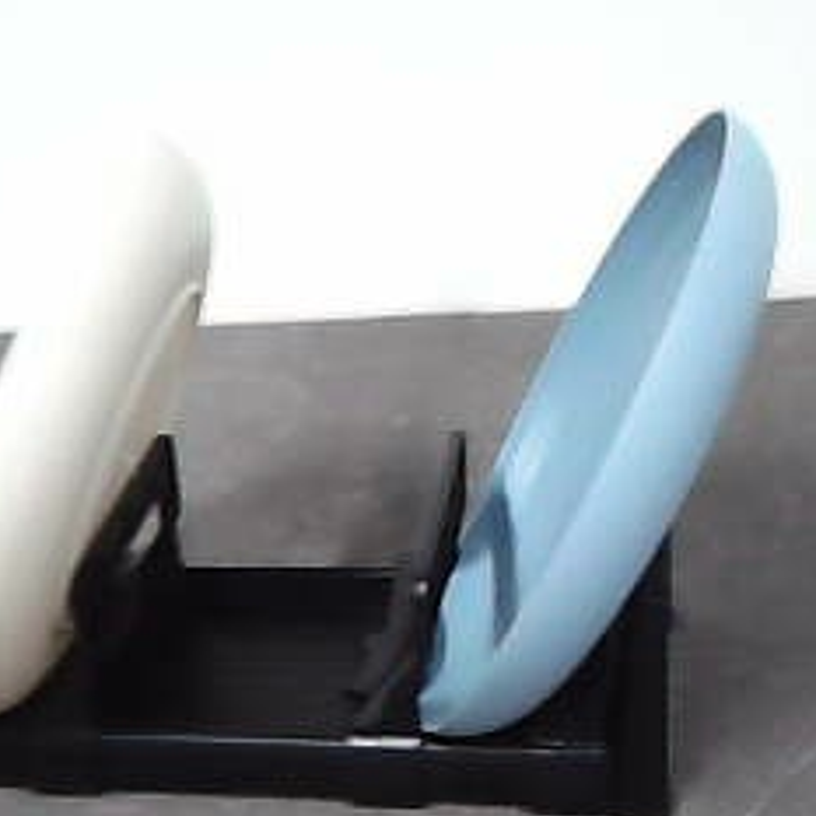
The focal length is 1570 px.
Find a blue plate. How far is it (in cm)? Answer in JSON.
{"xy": [555, 551], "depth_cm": 38.1}
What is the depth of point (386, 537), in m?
0.62
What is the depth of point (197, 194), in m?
0.46
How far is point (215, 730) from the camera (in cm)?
51.4
